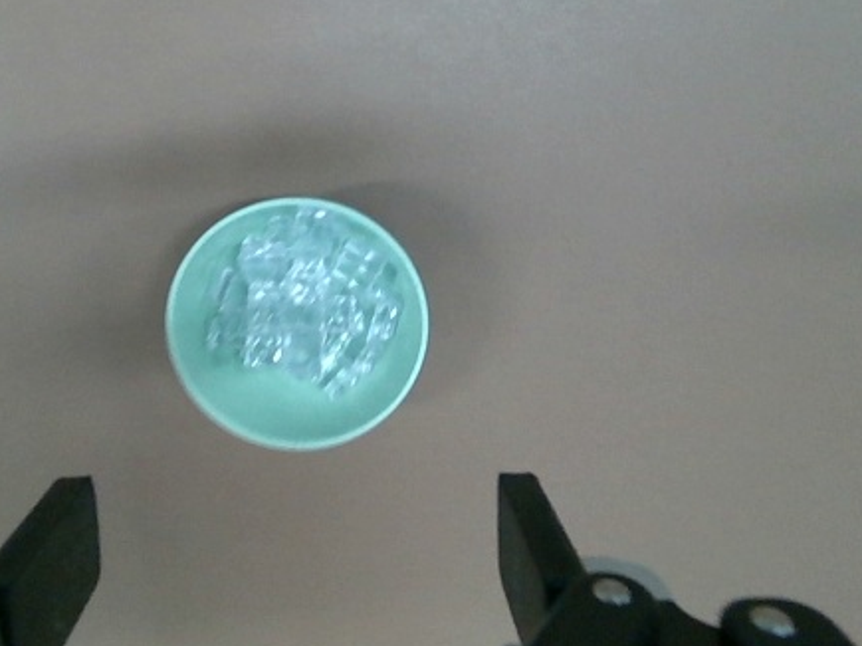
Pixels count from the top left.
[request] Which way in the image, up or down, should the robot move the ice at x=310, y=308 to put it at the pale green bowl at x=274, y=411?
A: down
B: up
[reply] A: down
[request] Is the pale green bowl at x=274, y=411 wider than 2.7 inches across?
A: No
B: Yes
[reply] B: Yes
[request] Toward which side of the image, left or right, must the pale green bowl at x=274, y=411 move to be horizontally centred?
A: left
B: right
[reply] B: right
